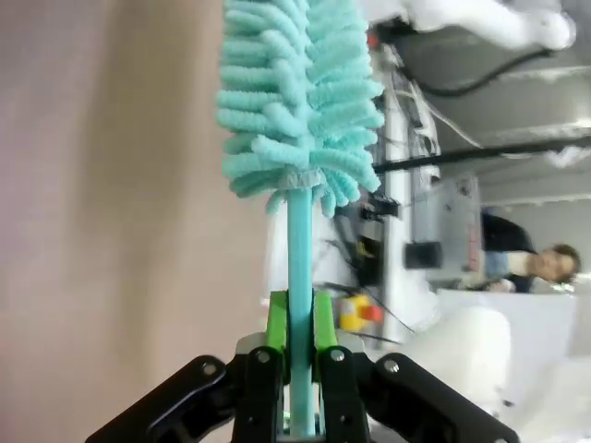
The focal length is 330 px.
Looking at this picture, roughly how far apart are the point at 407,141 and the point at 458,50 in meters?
2.623

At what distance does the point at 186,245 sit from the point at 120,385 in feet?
0.454

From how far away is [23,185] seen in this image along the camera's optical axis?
17.6 cm

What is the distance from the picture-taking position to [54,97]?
0.193 m

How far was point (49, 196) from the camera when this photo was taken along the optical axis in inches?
7.62

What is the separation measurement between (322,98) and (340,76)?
1.3cm

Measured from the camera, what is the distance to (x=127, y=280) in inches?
9.56

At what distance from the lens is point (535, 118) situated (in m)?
2.286

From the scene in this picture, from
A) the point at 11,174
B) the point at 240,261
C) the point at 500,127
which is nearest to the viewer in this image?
the point at 11,174

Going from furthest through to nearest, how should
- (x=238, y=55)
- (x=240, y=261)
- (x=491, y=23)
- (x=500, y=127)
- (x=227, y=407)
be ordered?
(x=500, y=127)
(x=491, y=23)
(x=240, y=261)
(x=238, y=55)
(x=227, y=407)

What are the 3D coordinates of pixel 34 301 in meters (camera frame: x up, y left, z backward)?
(-0.051, 0.181, -0.178)

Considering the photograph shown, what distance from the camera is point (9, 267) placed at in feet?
0.541

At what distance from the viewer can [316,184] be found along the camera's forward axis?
12.4 centimetres

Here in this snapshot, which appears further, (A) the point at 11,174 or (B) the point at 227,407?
(A) the point at 11,174

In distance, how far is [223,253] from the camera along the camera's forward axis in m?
0.330

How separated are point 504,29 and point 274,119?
0.916m

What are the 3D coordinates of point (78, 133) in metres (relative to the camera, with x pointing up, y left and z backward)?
(0.072, 0.167, -0.213)

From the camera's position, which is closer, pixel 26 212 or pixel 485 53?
pixel 26 212

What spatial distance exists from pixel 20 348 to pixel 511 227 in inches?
81.71

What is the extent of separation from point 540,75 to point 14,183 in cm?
347.1

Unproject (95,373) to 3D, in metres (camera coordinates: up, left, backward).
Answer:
(-0.112, 0.154, -0.207)

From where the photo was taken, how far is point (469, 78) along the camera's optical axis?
8.765ft

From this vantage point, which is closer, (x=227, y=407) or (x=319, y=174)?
(x=227, y=407)
